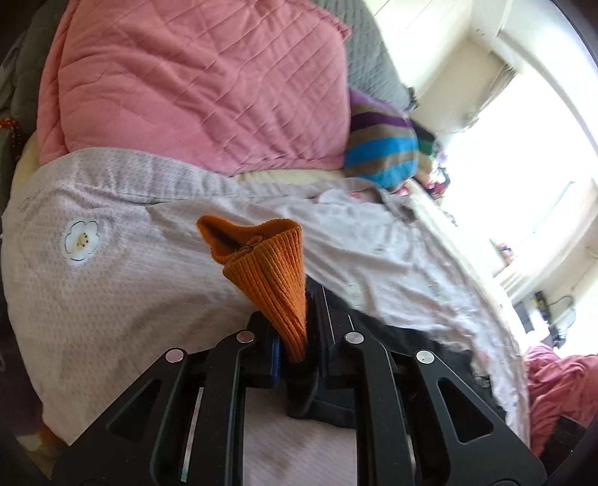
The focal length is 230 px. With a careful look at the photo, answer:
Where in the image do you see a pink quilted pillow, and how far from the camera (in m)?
(194, 82), 0.204 m

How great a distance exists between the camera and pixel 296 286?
0.084m

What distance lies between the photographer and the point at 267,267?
78 mm

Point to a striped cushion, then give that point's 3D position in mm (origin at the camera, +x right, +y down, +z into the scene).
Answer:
(381,149), at (244, -264, 615)

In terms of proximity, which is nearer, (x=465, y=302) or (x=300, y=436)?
(x=300, y=436)

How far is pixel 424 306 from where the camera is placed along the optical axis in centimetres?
37.5

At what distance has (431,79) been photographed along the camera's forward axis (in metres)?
1.919

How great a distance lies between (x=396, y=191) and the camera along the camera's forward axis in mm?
709

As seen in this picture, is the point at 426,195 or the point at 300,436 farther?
the point at 426,195

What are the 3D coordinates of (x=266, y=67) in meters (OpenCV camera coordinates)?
(-0.052, -0.282, 0.300)

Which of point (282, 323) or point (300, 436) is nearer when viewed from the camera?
point (282, 323)

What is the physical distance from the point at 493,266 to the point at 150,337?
3.385 meters

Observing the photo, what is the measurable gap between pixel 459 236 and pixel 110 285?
1823 mm

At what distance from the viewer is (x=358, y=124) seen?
0.597m

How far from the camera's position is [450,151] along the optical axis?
220.9 centimetres

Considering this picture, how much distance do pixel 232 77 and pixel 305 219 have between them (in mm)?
228

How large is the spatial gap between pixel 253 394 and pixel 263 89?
0.389 metres

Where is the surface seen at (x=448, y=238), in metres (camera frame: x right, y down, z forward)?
(0.793, -0.001, 1.035)

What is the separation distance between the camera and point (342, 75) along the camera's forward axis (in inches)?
18.56
